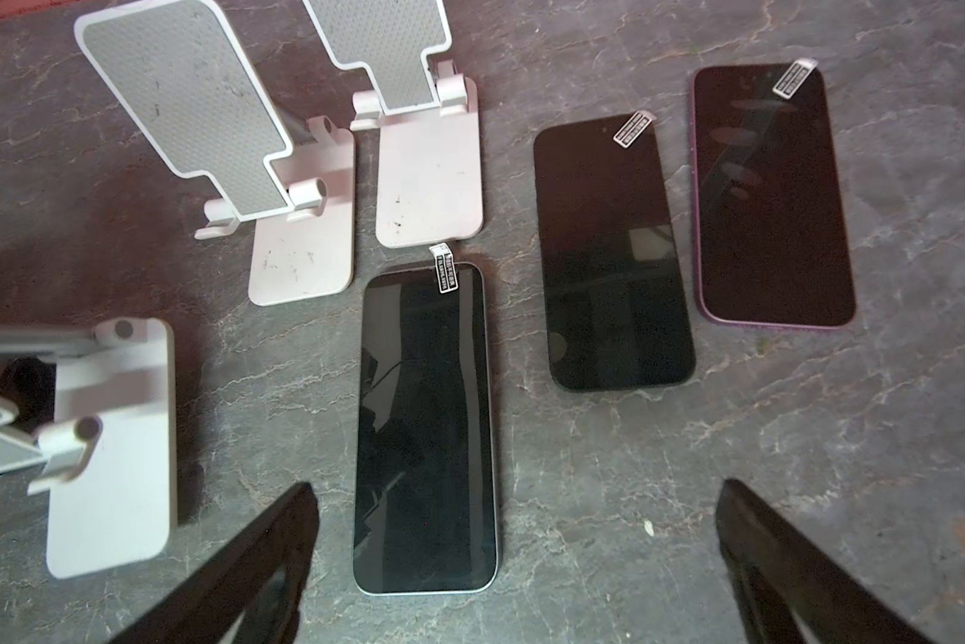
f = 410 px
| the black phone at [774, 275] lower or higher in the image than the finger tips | Higher. |
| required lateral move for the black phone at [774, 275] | Right. |
